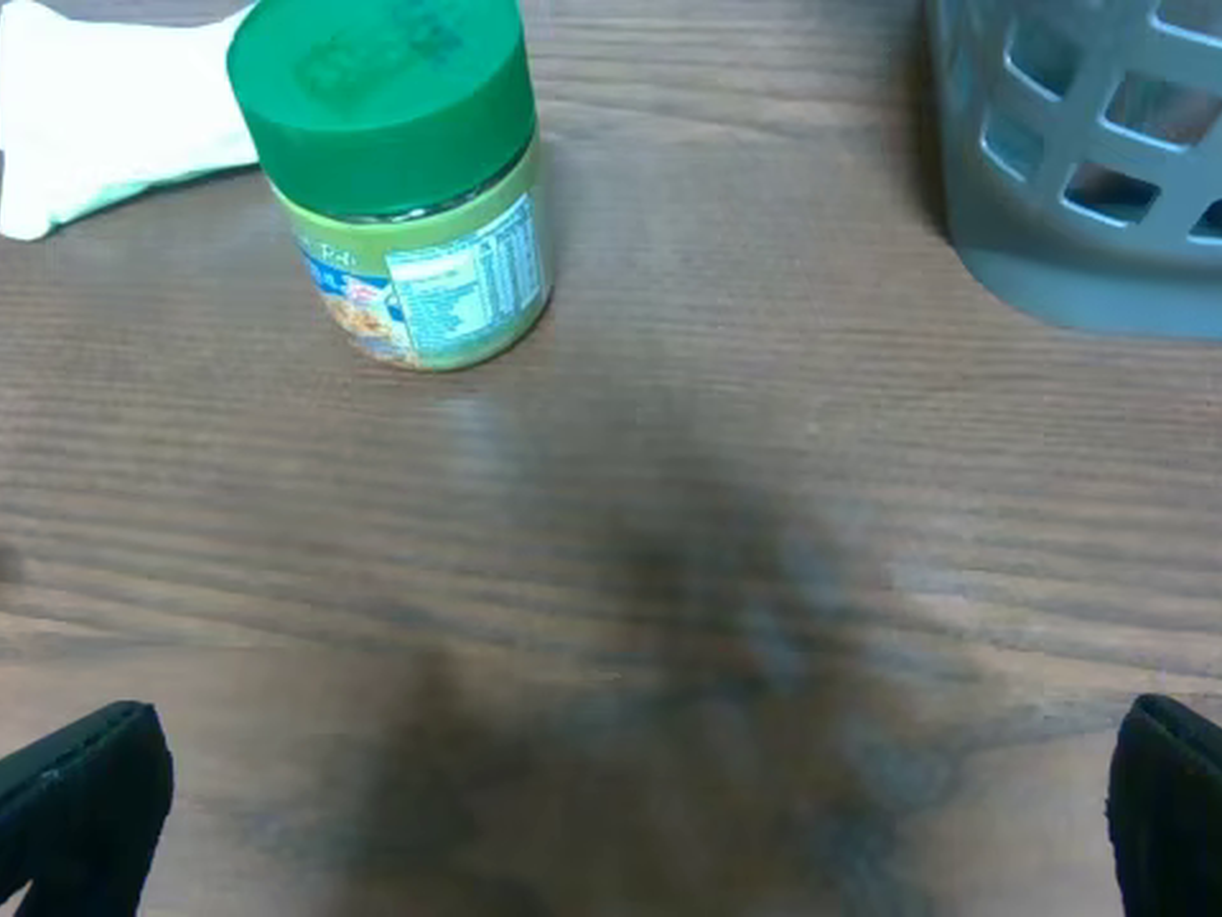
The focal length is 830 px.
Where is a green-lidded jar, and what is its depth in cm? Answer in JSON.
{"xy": [383, 85], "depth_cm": 17.5}
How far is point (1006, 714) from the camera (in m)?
0.18
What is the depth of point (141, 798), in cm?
8.8
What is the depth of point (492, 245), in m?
0.20
